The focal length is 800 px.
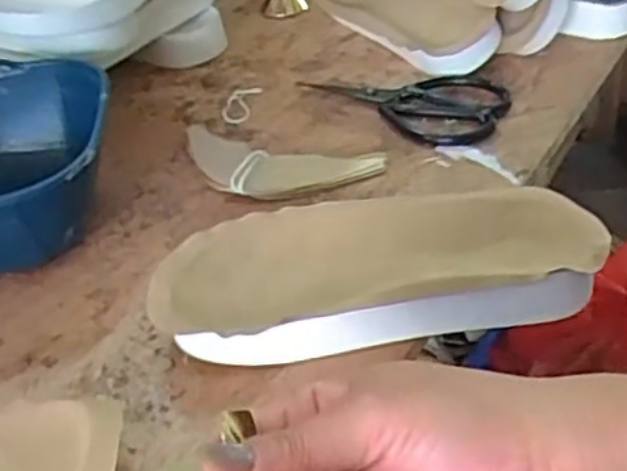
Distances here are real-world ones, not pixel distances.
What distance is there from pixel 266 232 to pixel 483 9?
0.922 ft

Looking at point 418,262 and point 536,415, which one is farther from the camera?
point 418,262

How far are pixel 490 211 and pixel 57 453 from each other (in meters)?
0.262

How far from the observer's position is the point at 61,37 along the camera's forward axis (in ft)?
1.985

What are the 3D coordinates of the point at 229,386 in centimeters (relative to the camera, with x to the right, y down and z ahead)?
(-4.3, 7.8, 42.4)

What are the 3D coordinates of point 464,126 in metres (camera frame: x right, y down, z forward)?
(0.112, -0.081, 0.590)

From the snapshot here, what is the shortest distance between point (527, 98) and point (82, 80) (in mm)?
337

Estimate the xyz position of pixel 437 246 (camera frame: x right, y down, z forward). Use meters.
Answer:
(0.070, 0.006, 0.454)

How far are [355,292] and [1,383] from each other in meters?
0.198

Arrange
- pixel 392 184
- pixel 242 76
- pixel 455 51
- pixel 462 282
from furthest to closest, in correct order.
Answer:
1. pixel 242 76
2. pixel 455 51
3. pixel 392 184
4. pixel 462 282

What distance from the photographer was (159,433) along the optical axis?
1.332ft

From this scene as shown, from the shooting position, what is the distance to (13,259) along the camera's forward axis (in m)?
0.496

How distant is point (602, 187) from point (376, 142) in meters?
1.123

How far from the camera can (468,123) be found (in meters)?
0.593

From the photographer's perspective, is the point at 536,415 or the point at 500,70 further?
the point at 500,70

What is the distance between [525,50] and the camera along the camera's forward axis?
0.657m

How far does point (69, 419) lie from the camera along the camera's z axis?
1.253 feet

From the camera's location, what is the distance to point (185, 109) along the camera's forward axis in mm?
664

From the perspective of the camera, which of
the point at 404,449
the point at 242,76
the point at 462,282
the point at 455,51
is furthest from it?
the point at 242,76

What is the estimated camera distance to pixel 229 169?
0.578 m

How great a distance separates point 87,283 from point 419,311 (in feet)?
0.702

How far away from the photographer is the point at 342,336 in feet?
1.381

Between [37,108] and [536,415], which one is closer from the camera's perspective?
[536,415]
